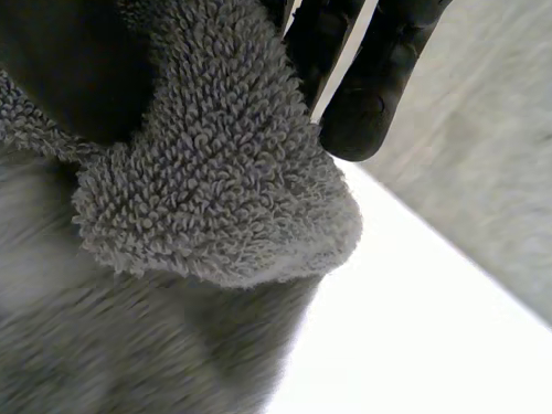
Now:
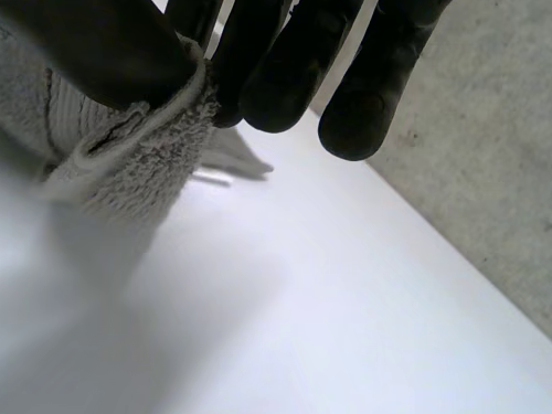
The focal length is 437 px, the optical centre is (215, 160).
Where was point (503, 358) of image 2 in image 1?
out of view
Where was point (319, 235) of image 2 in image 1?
out of view
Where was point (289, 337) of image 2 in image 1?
out of view
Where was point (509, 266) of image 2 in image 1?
out of view
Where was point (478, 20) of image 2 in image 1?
out of view
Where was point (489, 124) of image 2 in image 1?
out of view
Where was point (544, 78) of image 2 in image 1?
out of view
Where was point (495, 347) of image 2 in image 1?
out of view
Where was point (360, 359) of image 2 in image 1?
out of view
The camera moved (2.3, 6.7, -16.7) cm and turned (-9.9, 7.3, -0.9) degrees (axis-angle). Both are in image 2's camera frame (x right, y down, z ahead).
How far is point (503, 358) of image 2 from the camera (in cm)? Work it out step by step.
Match in image 1: out of view, so can't triangulate
Estimated depth ≈ 45.5 cm
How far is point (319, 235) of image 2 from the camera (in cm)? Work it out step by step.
Match in image 1: out of view, so can't triangulate
Estimated depth ≈ 41.0 cm
